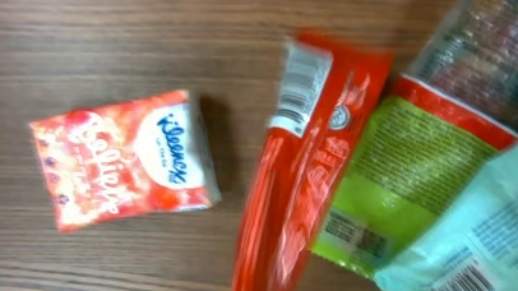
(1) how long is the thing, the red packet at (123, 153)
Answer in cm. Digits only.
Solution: 7.2
